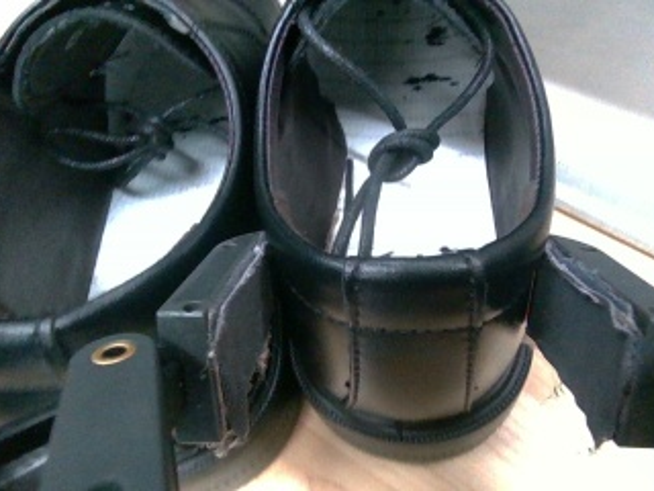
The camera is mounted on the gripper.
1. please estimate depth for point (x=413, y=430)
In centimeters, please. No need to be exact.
11 cm
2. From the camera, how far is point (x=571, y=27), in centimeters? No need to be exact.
27 cm
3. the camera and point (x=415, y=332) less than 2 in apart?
nope
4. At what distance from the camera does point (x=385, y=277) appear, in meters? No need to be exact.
0.07 m
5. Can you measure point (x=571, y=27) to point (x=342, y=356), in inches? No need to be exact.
11 in
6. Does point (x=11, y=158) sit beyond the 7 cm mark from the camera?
yep
